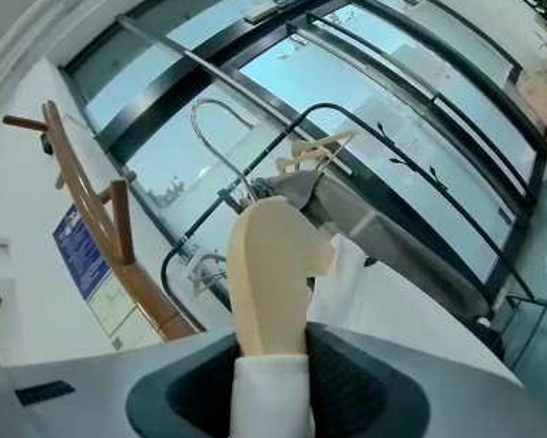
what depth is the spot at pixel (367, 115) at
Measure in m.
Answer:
1.282 m
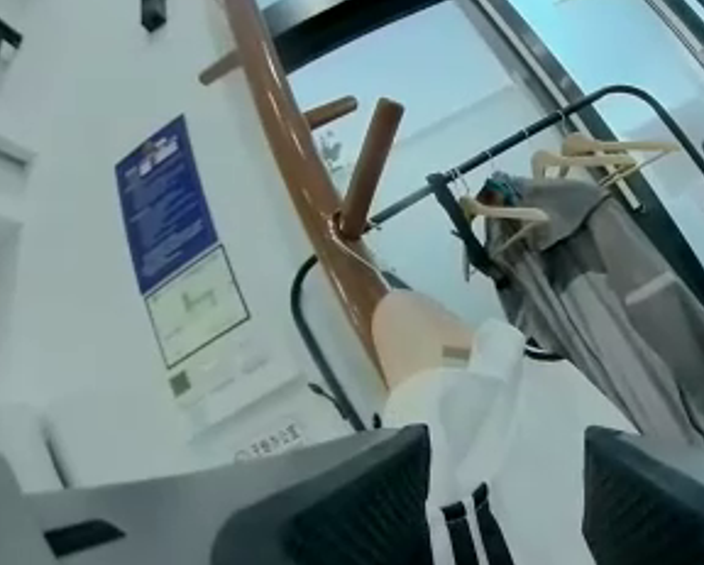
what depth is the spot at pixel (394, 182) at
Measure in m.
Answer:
1.238 m
